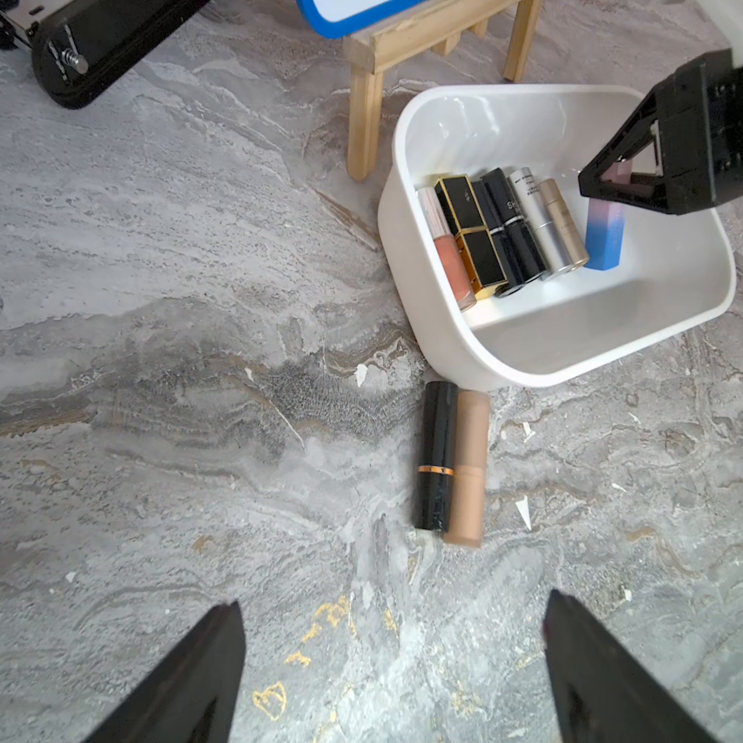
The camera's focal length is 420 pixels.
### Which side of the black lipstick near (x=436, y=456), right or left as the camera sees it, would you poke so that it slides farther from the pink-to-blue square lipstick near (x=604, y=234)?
right

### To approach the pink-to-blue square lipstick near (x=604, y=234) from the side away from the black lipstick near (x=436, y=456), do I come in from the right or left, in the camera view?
right

